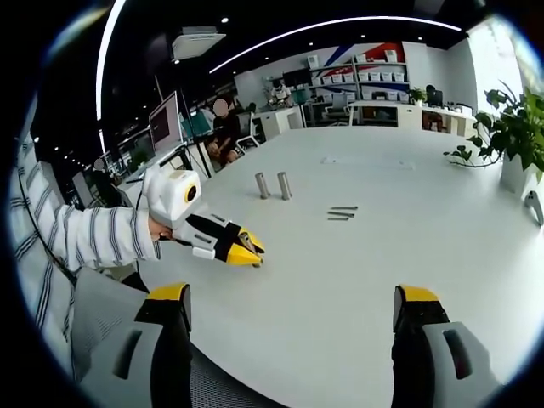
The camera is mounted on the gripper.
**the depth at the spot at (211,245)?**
about 22.4 cm

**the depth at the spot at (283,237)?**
about 32.3 cm

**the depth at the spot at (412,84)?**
about 281.8 cm

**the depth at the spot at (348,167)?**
about 49.4 cm

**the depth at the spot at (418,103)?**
about 192.0 cm

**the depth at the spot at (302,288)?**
about 23.0 cm

